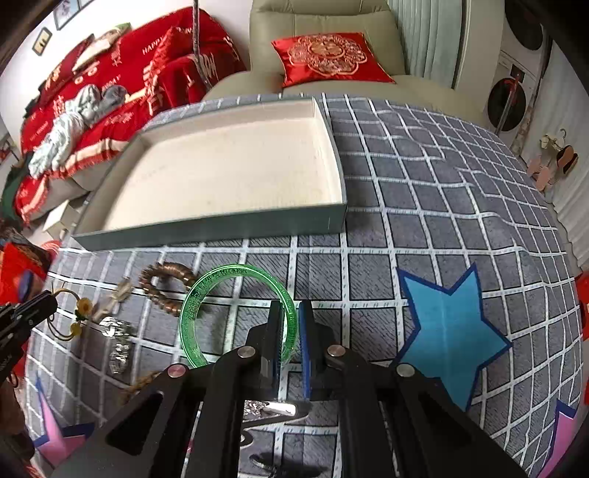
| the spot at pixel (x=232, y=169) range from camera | 22.9 cm |
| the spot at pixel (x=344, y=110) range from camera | 29.8 cm |
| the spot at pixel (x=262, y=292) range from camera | 16.0 cm |
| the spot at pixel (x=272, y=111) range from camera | 27.3 cm |
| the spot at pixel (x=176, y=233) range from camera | 17.2 cm |
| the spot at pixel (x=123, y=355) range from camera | 13.6 cm |
